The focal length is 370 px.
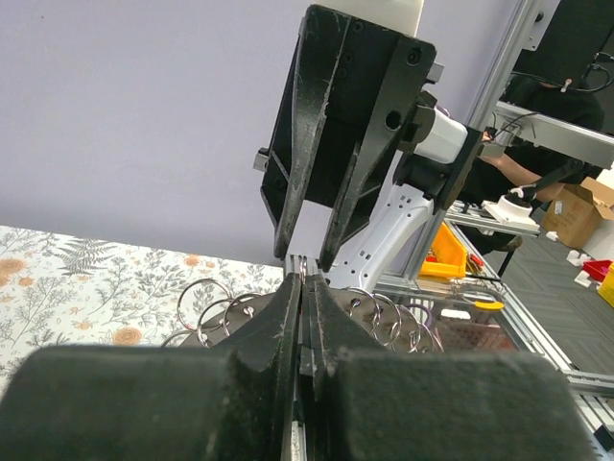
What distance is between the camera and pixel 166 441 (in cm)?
2.9

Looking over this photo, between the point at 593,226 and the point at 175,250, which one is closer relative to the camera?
the point at 175,250

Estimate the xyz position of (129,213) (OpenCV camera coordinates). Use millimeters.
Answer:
(-375, -46, 777)

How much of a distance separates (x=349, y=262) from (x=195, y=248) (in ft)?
1.421

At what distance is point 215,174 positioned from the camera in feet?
2.460

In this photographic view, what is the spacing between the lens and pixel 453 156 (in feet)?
1.647

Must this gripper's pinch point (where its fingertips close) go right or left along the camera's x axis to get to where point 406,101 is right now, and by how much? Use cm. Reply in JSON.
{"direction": "right", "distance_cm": 5.1}

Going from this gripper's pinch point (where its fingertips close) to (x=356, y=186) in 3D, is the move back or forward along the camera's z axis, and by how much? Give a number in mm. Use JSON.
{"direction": "forward", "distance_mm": 21}

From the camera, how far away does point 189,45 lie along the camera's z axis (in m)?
0.630

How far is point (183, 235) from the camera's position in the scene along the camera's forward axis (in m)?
0.811

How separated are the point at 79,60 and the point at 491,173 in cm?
135.0

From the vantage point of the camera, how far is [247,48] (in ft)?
2.095

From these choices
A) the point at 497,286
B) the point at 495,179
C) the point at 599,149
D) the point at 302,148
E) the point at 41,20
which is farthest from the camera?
the point at 495,179

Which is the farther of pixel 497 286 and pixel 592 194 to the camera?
pixel 592 194

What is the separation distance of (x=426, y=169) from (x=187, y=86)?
1.450 ft

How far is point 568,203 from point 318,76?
483.2 centimetres

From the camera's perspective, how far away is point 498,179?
4.621 feet

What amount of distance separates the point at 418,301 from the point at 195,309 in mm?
485

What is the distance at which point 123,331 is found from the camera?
0.565m

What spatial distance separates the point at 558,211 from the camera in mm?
4163

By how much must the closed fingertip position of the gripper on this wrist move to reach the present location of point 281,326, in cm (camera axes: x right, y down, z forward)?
(-0.3, 0.3, -5.9)

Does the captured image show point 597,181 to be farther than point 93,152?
Yes

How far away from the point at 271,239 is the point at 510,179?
3.254ft

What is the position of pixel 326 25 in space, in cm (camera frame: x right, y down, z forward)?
(0.8, -10.0, 17.6)

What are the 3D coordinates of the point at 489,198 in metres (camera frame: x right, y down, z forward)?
(0.704, -0.145, 1.447)

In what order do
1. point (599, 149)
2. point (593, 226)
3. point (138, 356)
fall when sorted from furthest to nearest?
point (593, 226)
point (599, 149)
point (138, 356)

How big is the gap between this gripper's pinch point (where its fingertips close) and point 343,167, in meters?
0.089
